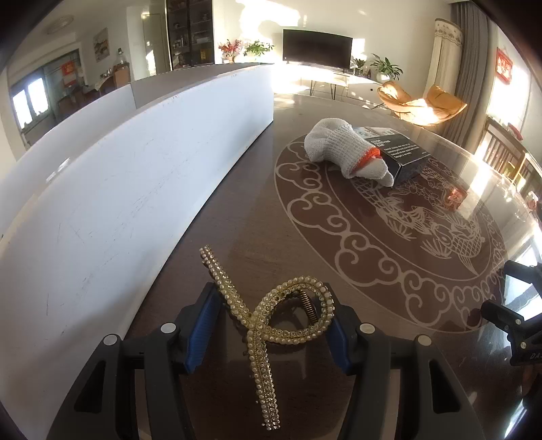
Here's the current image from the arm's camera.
**Quick one: depth of the point at (118, 337)?**
63 mm.

**The point at (134, 160) — depth?**
90 mm.

**What depth does the camera see the point at (265, 243) at?**
155 mm.

**Camera-to-point at (322, 111) range?**
358 mm.

**Could you estimate how far the point at (124, 197) is from the camera?**
91 mm.

**Please determine how far apart the point at (124, 197) and the point at (243, 197) are.**
112 mm.

